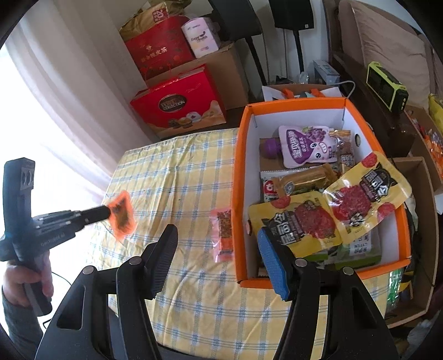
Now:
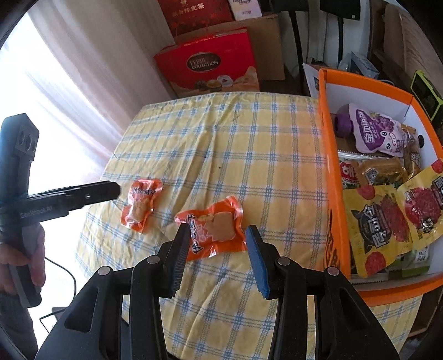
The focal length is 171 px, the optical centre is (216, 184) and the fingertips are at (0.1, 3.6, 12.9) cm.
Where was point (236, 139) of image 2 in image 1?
[190, 175]
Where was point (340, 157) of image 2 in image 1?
[265, 177]
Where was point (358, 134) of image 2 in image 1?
[287, 152]
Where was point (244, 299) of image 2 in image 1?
[200, 291]
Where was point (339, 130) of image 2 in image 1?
[269, 153]
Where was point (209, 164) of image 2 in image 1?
[172, 197]
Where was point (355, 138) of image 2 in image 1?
[283, 157]
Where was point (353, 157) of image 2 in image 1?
[276, 174]
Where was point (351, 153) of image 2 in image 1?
[278, 171]
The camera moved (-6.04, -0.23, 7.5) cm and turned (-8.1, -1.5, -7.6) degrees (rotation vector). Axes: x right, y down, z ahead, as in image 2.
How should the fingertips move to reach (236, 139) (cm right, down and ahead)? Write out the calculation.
Match in image 1: (190, 175)
Lens distortion: small
Without the rotation = (190, 175) rotated by (8.1, 1.5, 7.6) degrees = (197, 147)
Shift in x = 197 - 236 = -39 px
Pixels from centre = 197 - 216 = -19 px
Depth = (focal length * move right - pixels from centre * move ahead) / shift = (171 * (-6.04) - (-19) * 7.5) / (-39) = (-1032.84 - (-142.5)) / (-39) = -890.34 / (-39) = 22.8 cm
Right of the camera ≈ 2.6 cm
Down from the camera ≈ -6.2 cm
Offset = (right, down, depth) - fingertips = (2.6, -6.2, 22.8) - (0.1, 3.6, 12.9) = (2.5, -9.8, 9.9) cm
Between the fingers? no
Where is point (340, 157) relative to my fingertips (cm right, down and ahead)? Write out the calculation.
Match in image 1: (265, 177)
Lens distortion: too large to triangulate
Depth by eye ≈ 15.8 cm
Right of the camera ≈ 14.3 cm
Down from the camera ≈ -3.1 cm
Offset = (right, down, depth) - fingertips = (14.3, -3.1, 15.8) - (0.1, 3.6, 12.9) = (14.2, -6.7, 2.9) cm
Between the fingers? no
